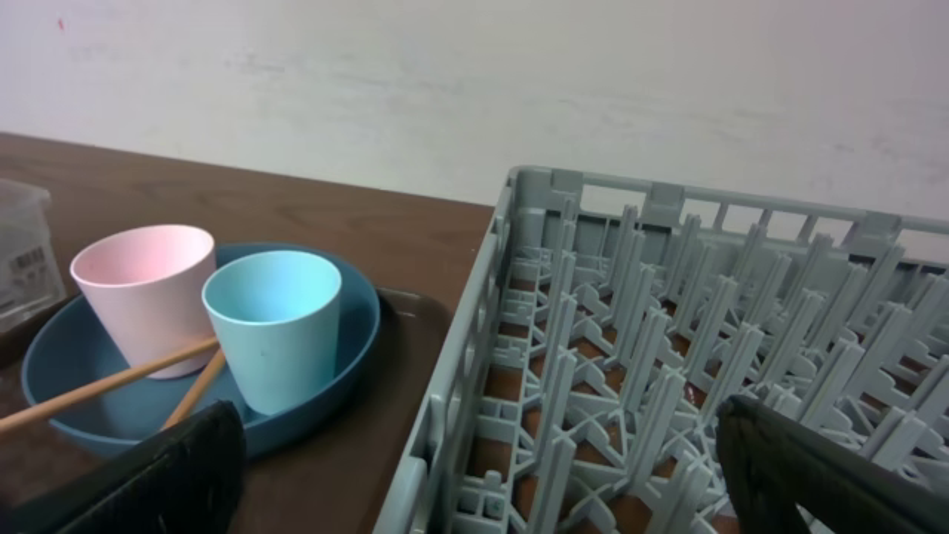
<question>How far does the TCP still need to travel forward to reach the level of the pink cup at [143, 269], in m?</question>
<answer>Approx. 0.212 m.</answer>
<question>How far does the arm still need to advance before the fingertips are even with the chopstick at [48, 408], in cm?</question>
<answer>Around 10.8 cm forward.</answer>
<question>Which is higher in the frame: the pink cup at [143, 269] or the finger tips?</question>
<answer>The pink cup at [143, 269] is higher in the frame.</answer>
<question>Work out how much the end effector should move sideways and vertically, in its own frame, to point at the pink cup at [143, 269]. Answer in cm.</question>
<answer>Shift 21.7 cm left and 6.2 cm down.</answer>
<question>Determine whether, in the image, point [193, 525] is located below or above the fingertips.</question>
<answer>In the image, point [193, 525] is below the fingertips.</answer>
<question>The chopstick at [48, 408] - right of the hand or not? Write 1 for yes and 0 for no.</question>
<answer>0</answer>
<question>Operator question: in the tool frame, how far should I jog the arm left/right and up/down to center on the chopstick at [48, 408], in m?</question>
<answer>You'd move 0.205 m left and 0.088 m down.</answer>
